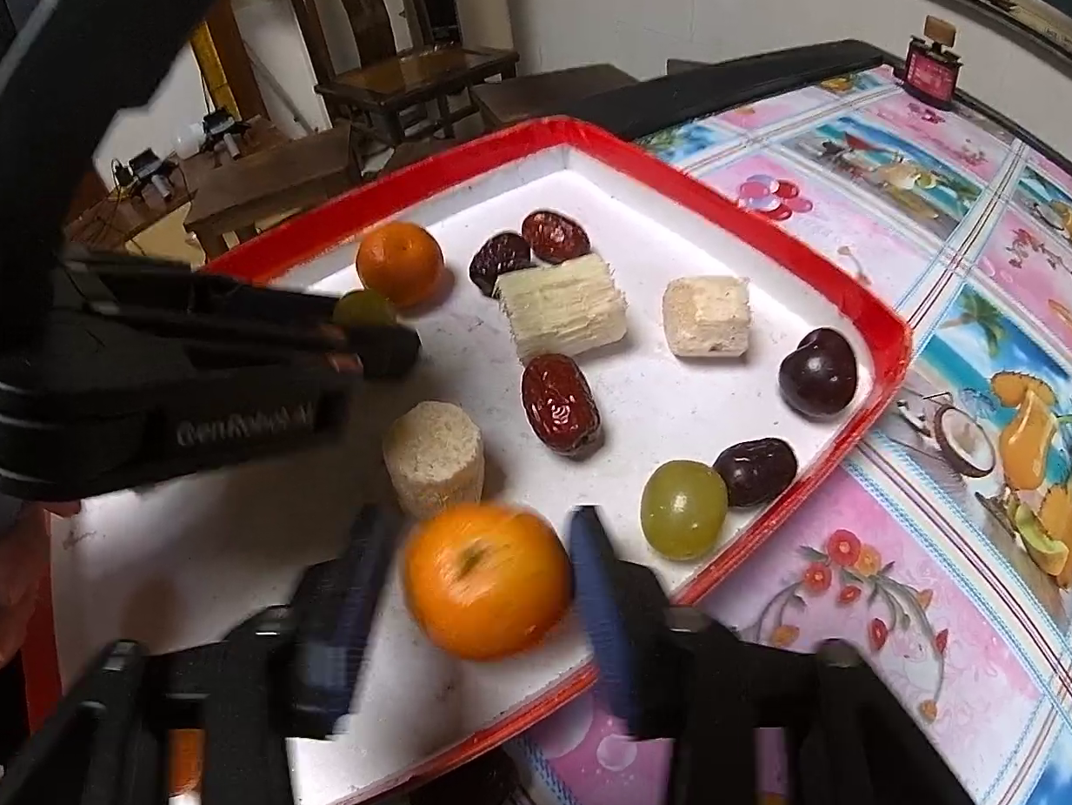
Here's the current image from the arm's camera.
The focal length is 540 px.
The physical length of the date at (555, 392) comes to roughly 3.1 cm.
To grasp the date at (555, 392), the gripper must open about 2.0 cm.
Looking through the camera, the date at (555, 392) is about 15.0 cm away.
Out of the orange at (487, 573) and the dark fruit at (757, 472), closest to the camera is the orange.
